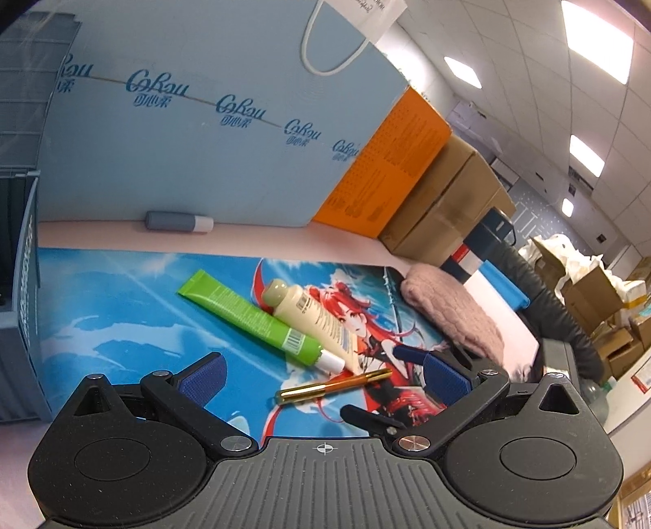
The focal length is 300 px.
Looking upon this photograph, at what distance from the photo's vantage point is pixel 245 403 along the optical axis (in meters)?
0.203

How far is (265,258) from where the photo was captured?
35.1 cm

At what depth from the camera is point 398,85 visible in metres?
0.332

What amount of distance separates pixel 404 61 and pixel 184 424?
214.62 inches

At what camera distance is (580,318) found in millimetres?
1308

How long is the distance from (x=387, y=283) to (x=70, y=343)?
448 millimetres

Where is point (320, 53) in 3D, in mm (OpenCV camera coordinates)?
(-6, -224, 238)

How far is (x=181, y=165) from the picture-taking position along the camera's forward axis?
249 millimetres

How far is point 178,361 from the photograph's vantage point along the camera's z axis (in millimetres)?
194

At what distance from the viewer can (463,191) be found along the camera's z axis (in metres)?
0.561

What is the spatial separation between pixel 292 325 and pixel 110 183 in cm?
21.4

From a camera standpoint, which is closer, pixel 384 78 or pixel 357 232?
pixel 384 78

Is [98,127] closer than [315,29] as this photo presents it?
Yes

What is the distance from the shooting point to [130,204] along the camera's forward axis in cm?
24.3

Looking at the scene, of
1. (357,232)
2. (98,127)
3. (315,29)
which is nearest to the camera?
(98,127)

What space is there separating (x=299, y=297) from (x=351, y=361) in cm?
8.3

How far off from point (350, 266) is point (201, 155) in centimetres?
27.8

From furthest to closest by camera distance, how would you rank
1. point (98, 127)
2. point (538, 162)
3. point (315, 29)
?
point (538, 162), point (315, 29), point (98, 127)

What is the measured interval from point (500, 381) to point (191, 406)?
0.311ft

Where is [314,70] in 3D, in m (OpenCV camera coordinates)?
(-0.012, -0.209, 0.249)

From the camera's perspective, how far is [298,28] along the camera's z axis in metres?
0.202

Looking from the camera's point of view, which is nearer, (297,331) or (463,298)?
(297,331)

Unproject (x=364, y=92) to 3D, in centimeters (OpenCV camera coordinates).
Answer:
(4.6, -22.7, 31.2)
